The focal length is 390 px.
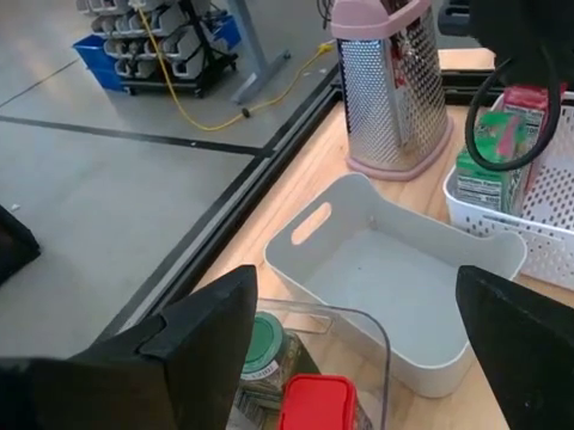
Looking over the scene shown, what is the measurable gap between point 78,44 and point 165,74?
3.683 ft

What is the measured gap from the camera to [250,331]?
3.99 inches

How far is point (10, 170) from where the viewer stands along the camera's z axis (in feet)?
9.99

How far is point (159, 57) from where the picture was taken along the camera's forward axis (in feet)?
9.40

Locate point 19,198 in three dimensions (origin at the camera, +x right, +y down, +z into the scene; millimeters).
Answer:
(-1735, -104, 2690)

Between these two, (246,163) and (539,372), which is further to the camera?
(246,163)

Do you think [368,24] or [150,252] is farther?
[150,252]

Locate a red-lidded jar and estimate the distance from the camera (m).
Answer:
[321, 400], 0.246 m

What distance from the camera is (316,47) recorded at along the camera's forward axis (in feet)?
10.22

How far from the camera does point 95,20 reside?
10.095 feet

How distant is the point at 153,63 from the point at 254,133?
1.22 m

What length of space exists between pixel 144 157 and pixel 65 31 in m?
3.73

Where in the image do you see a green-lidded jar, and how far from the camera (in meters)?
[258, 350], 0.257 meters

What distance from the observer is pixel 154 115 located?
303.6cm

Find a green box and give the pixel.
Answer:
(495, 155)

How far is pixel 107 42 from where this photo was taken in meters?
3.19

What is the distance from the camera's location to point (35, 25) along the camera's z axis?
219.36 inches

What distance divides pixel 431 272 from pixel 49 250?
228.9cm

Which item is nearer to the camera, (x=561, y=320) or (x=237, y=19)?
(x=561, y=320)

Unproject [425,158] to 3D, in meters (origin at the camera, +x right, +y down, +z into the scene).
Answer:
(0.181, -0.074, 0.492)
